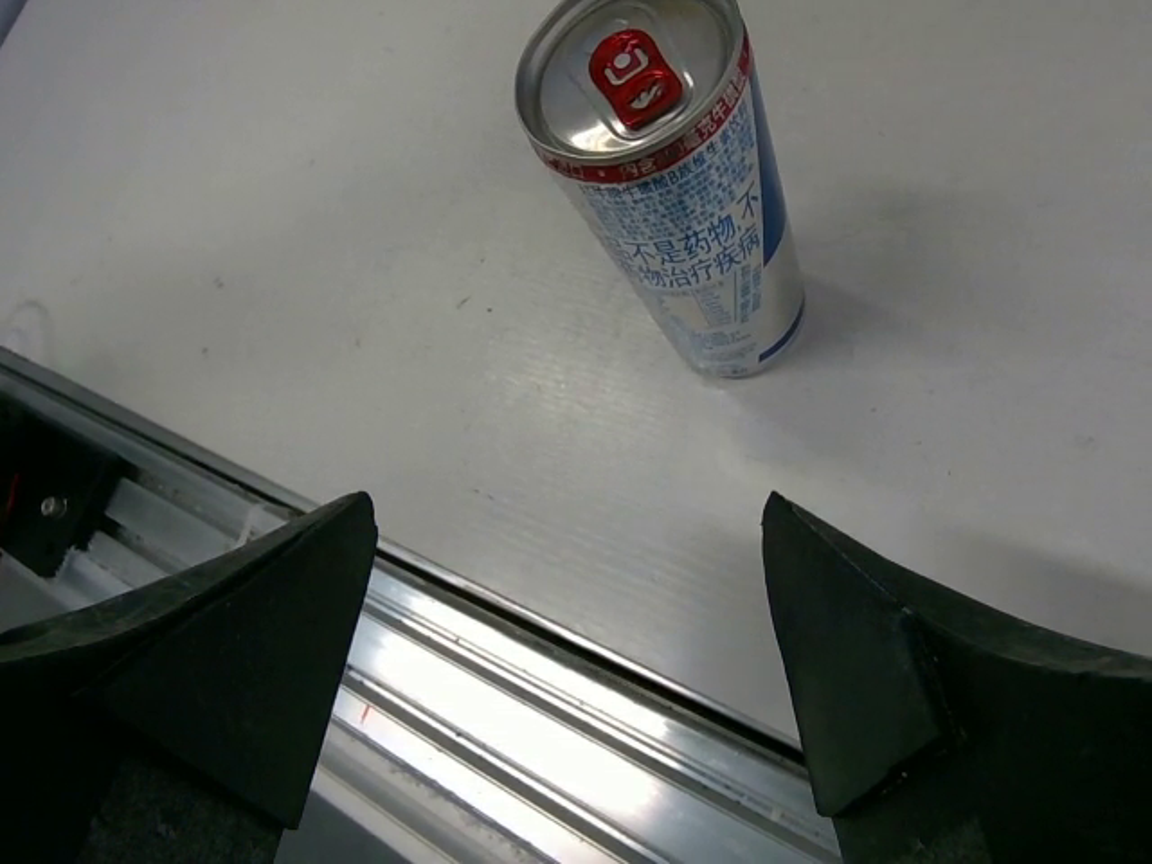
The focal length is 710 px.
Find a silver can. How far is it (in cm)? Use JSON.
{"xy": [675, 200], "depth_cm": 15.9}
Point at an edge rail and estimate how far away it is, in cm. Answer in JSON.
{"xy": [542, 722], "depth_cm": 25.2}
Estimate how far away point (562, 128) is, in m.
0.153
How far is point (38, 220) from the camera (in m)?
0.480
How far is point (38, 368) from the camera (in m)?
0.429
